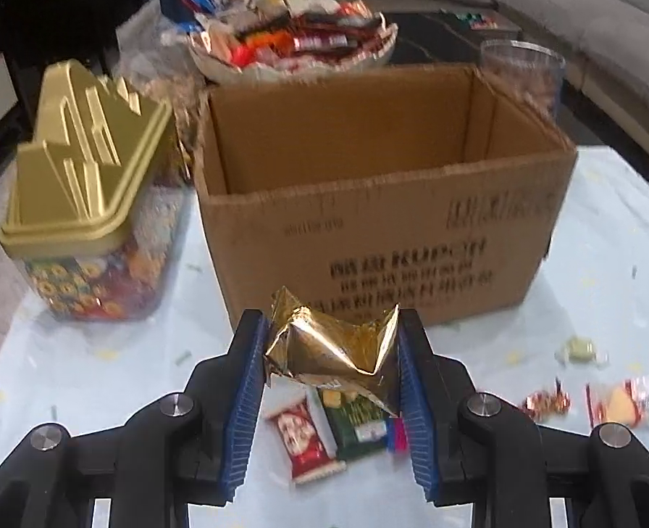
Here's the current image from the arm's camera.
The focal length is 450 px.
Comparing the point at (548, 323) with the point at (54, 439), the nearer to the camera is the point at (54, 439).
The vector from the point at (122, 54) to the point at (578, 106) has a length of 1.490 meters.
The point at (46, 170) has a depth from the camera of 0.268 meters.
